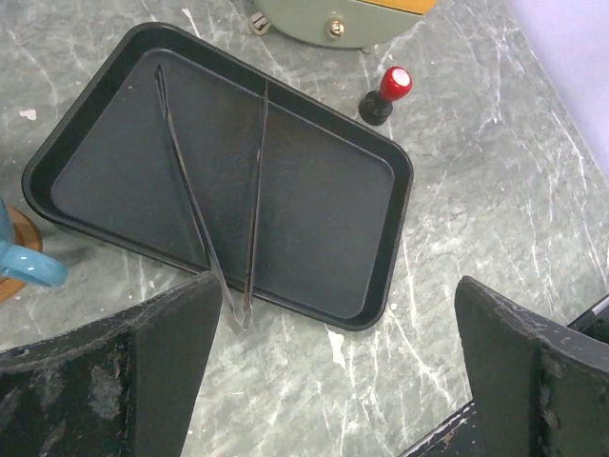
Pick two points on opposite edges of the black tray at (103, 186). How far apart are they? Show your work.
Actual span ~ 34.3 cm
Edges: (71, 108), (399, 229)
Apparent span = sqrt((399 - 71)**2 + (229 - 108)**2) = 350 px
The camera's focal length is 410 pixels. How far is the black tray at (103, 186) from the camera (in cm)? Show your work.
Depth = focal length * actual span / apparent span = 410 * 34.3 / 350 = 40.2 cm
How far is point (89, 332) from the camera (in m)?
0.09
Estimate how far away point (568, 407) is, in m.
0.07
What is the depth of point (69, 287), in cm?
33.8
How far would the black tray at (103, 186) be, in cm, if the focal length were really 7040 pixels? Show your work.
Depth = focal length * actual span / apparent span = 7040 * 34.3 / 350 = 689.9 cm
